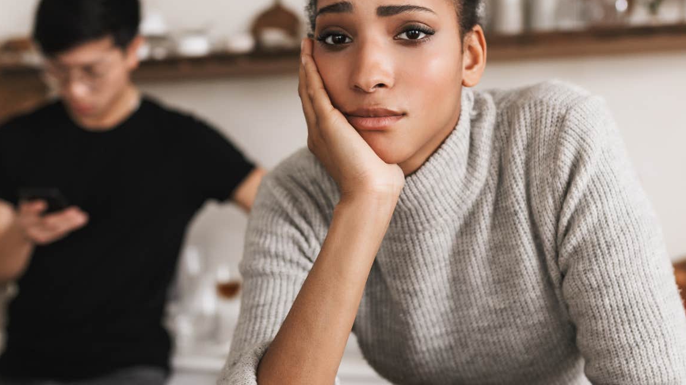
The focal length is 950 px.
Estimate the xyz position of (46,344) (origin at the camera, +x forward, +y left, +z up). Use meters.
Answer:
(2.09, 0.65, -0.34)

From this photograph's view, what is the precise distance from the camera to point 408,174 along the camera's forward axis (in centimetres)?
108

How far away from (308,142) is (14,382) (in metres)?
1.33

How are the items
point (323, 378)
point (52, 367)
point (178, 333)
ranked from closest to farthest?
point (323, 378) < point (52, 367) < point (178, 333)

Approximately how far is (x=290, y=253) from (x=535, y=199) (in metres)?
0.28

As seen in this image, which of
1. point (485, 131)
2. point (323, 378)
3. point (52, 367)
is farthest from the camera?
point (52, 367)

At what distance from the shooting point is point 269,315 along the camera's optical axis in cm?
103

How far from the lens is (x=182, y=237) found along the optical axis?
223cm

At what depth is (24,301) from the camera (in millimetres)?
2165

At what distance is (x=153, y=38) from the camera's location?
8.93ft

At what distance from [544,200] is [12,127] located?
1.55 metres

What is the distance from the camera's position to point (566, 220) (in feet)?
3.28

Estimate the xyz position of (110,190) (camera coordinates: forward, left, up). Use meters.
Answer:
(2.15, 0.52, 0.01)

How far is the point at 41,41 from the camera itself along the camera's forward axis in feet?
6.68

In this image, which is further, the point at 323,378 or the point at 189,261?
the point at 189,261

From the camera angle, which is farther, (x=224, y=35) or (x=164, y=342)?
(x=224, y=35)

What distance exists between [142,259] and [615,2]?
1.29m

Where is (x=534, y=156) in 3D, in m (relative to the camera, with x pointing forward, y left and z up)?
(1.05, -0.21, 0.04)

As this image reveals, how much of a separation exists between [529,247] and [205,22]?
1974 mm

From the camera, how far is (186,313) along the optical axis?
2613mm

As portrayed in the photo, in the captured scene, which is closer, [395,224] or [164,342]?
[395,224]

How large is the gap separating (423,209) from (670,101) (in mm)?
1580

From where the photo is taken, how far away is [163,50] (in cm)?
272
